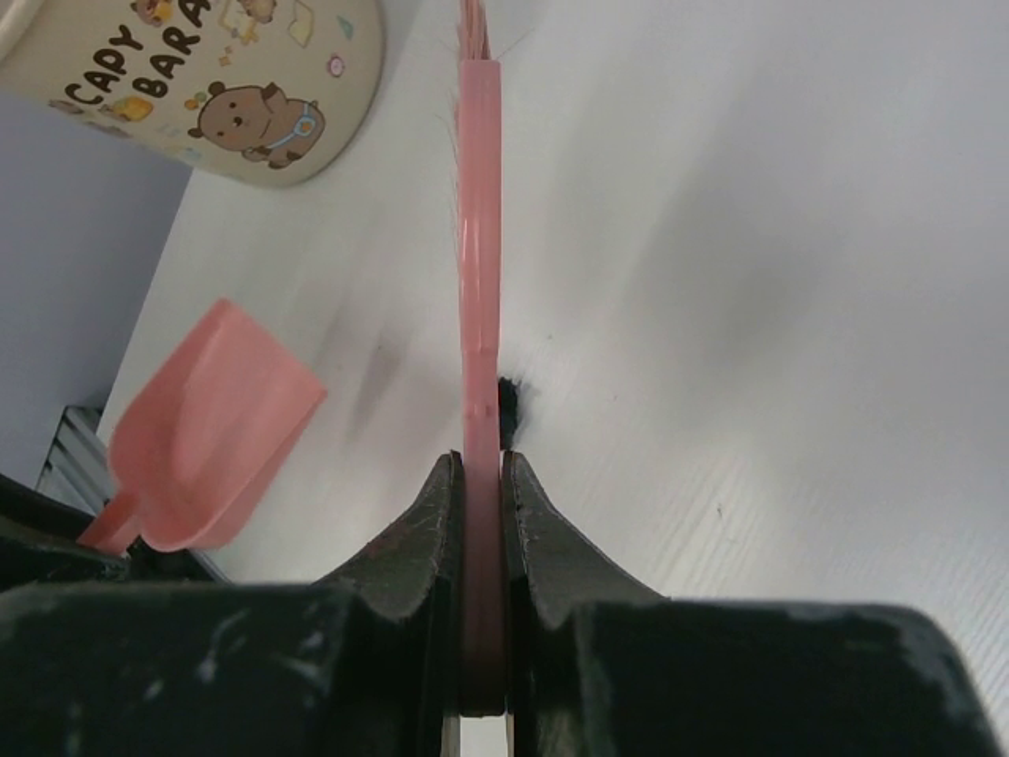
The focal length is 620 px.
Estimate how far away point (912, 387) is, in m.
0.301
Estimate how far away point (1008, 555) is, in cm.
27.7
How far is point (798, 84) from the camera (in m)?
0.344
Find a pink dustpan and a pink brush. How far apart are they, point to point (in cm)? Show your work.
Pink dustpan: at (197, 450), depth ≈ 38.7 cm
Pink brush: at (478, 119), depth ≈ 13.9 cm
Difference across the image ≈ 21.3 cm
Depth difference = 38.7 - 13.9 = 24.8 cm
Straight-line distance = √(difference across the image² + depth difference²) = √(21.3² + 24.8²) = 32.7 cm
